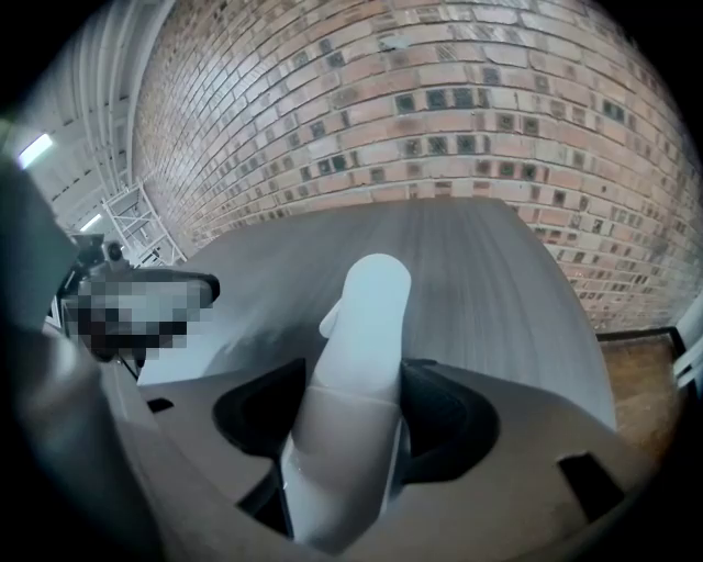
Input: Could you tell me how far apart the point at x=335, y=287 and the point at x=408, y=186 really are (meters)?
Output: About 0.409 meters, straight-line.
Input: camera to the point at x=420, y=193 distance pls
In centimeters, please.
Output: Depth: 43.7 centimeters.
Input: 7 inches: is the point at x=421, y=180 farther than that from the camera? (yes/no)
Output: Yes.
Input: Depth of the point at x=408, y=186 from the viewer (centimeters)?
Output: Close to 43.6 centimeters.
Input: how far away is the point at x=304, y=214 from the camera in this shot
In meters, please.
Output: 0.511 meters or so.
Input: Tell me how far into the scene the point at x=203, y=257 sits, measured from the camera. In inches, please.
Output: About 21.1 inches from the camera.
